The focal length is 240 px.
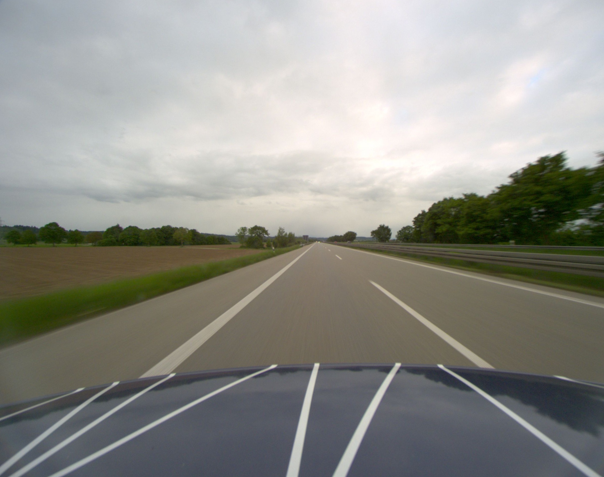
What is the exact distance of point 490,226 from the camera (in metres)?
41.5

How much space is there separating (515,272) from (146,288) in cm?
1404

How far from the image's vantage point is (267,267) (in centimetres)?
1652

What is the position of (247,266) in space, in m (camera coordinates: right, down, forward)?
(-3.77, 1.99, 17.19)

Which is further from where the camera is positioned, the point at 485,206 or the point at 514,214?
the point at 485,206

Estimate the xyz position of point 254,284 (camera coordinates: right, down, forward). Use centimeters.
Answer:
(-189, 187, 990)

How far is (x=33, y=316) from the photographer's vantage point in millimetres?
4987

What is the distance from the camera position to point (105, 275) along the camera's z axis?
93.0ft

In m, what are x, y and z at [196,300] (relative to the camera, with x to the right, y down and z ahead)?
(-3.20, 1.89, 7.57)

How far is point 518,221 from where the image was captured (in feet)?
104

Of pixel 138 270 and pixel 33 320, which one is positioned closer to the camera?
pixel 33 320

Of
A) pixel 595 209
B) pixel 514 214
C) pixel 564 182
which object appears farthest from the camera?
pixel 514 214

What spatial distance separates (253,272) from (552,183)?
34622 mm

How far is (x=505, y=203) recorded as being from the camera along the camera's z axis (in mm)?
30552

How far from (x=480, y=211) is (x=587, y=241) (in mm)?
44202

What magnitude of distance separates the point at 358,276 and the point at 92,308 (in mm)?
8706

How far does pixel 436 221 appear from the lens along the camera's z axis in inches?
1991

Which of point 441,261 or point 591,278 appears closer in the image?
point 591,278

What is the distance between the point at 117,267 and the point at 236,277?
3440 centimetres

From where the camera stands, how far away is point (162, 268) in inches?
1391

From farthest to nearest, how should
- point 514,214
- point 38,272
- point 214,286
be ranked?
1. point 514,214
2. point 38,272
3. point 214,286

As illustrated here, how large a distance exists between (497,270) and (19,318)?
14153 millimetres

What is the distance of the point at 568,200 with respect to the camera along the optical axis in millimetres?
26473
